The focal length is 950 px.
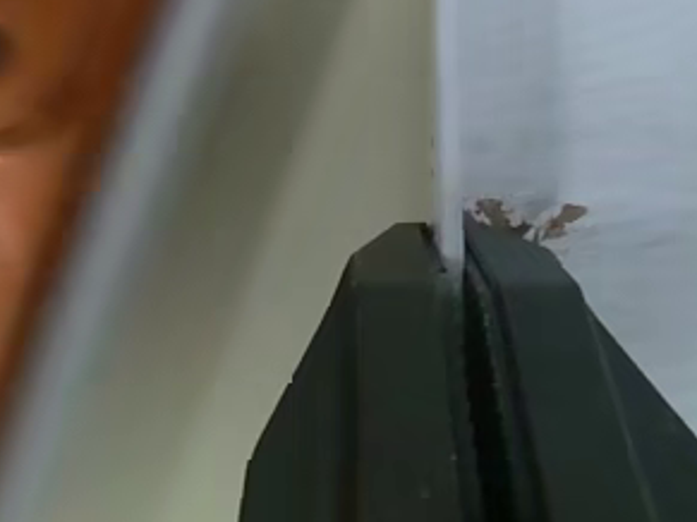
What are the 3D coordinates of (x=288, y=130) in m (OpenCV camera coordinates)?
(-0.008, -0.017, 0.118)

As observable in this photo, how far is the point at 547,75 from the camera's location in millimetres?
110

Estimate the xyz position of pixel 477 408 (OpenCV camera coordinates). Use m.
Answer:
(0.010, 0.011, 0.072)

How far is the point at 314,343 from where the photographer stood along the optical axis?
7.7cm

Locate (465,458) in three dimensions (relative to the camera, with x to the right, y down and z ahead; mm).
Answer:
(8, 14, 66)

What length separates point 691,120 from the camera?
0.110 meters

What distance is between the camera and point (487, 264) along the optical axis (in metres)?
0.080

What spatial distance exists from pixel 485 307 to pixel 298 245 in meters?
0.047

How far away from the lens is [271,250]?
118 mm

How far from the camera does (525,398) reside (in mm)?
67

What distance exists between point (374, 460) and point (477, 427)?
12mm

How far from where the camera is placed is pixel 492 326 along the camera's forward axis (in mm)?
73

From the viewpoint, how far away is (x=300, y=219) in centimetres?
11.8

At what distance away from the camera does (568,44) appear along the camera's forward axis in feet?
0.360
